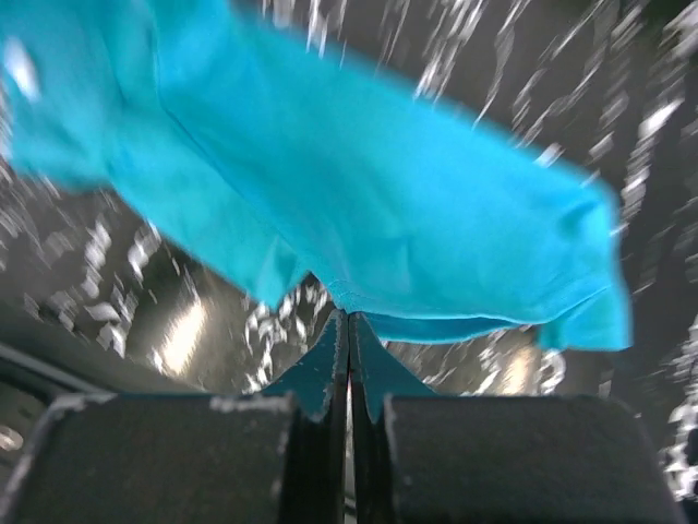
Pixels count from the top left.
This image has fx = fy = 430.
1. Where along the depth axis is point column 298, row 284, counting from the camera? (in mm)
About 345 millimeters.
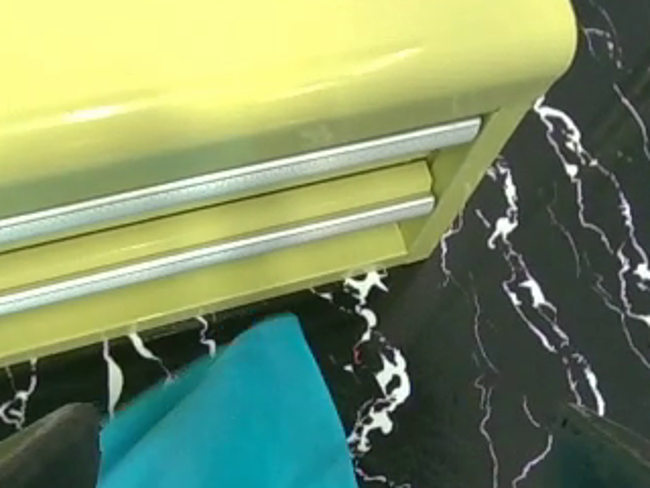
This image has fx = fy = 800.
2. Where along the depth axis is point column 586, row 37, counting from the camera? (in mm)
About 490 millimeters.
